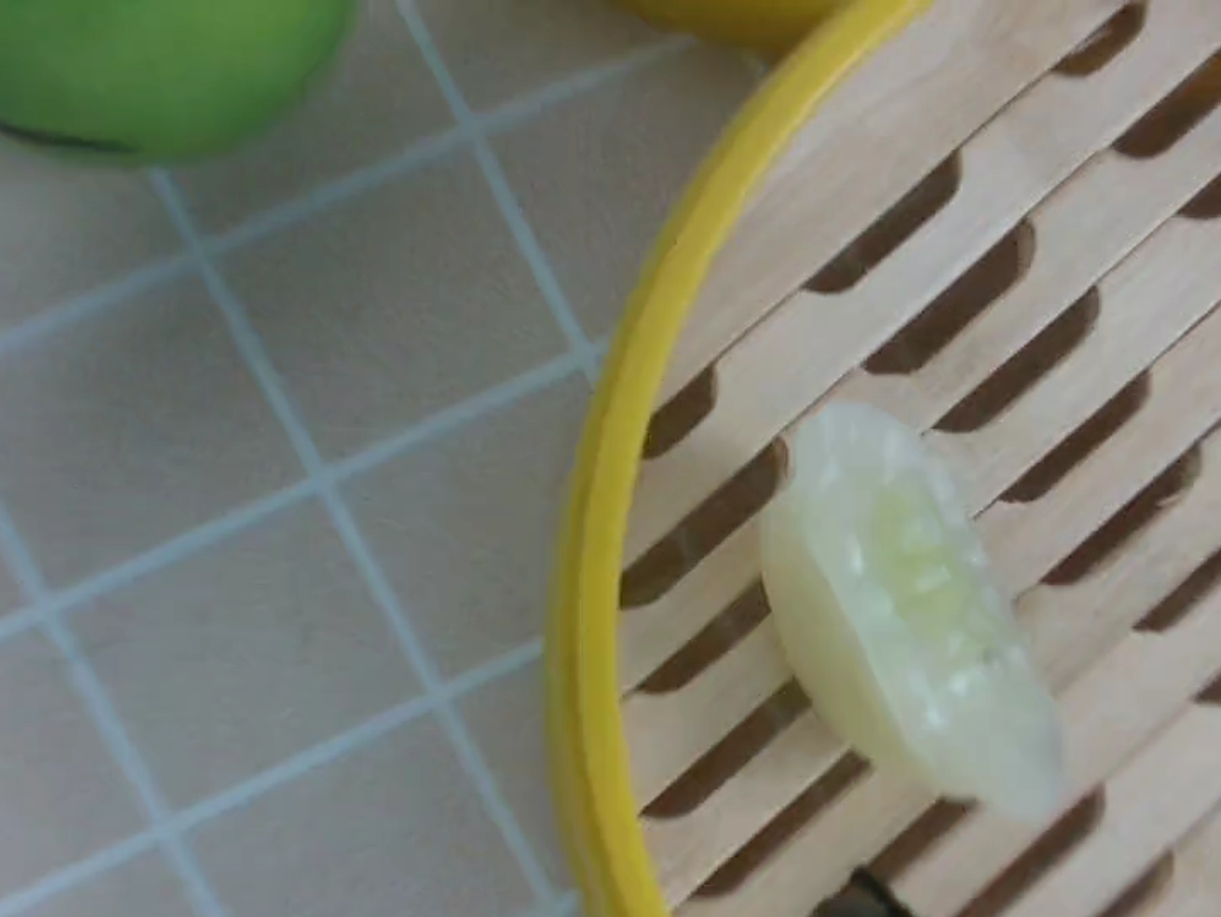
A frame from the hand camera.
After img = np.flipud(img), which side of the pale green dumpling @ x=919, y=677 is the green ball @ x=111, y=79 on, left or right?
left
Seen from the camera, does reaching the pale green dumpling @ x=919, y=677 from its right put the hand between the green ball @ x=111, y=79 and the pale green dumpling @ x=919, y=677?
no
